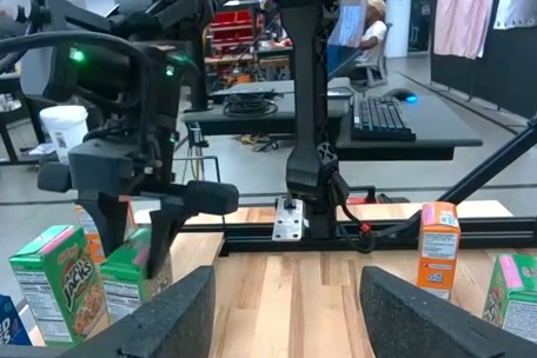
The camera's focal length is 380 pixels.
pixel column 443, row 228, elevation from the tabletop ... 12.1 centimeters
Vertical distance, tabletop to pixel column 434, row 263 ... 7.2 centimeters
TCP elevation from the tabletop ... 29.2 centimeters
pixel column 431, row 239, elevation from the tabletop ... 10.5 centimeters
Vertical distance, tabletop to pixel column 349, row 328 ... 0.0 centimeters
